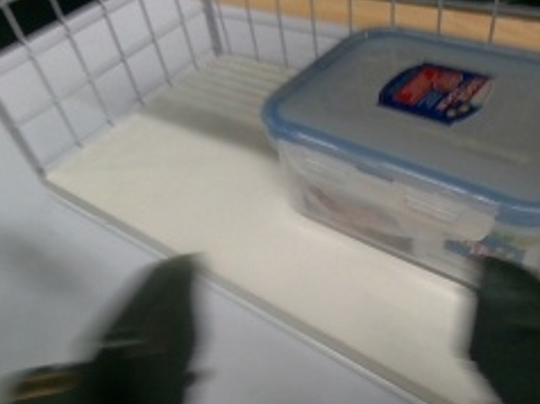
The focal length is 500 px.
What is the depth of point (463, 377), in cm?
16.6
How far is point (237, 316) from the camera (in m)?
0.21
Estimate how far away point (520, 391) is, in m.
0.07
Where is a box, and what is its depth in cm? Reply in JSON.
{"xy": [457, 146], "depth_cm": 16.2}
